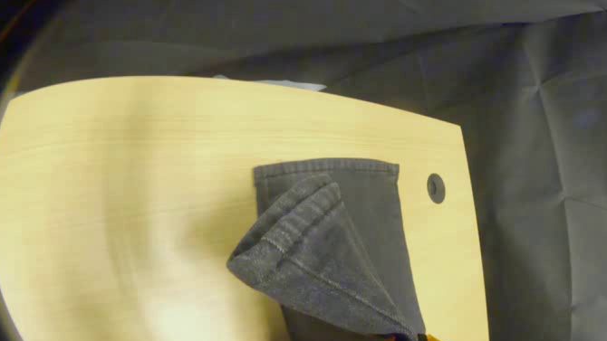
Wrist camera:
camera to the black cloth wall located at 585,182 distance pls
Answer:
52.1 cm
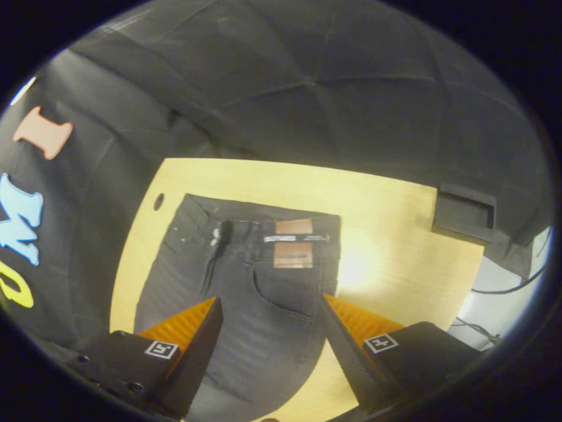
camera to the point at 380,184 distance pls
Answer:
20.6 cm
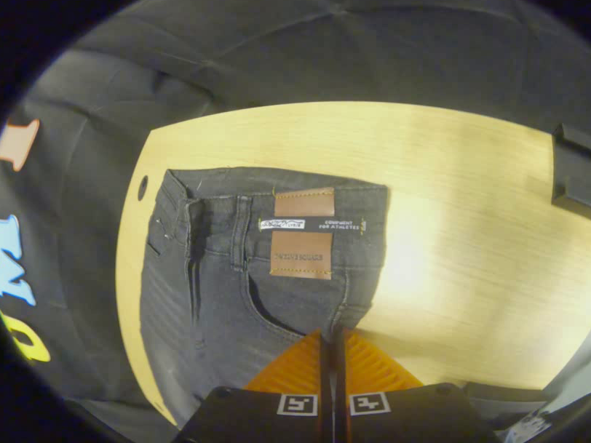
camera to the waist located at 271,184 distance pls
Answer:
18.3 cm
